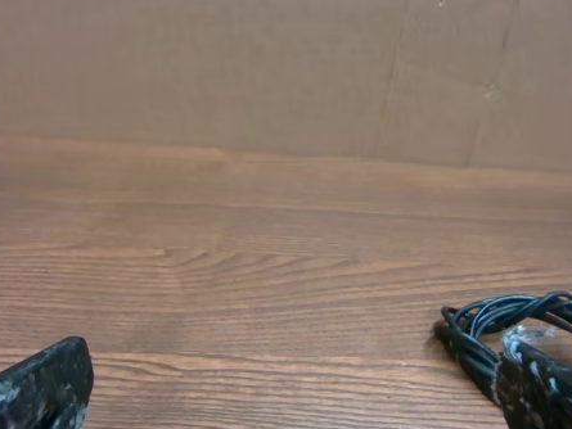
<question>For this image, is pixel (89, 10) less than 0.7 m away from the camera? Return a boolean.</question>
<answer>True</answer>
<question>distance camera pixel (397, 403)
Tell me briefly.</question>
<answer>Looks like 0.274 m.</answer>
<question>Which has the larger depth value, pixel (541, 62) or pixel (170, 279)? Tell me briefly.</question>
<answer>Pixel (541, 62) is farther.</answer>
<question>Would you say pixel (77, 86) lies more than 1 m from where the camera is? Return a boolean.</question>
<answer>False</answer>
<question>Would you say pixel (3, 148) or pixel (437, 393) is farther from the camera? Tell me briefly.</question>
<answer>It's pixel (3, 148).</answer>
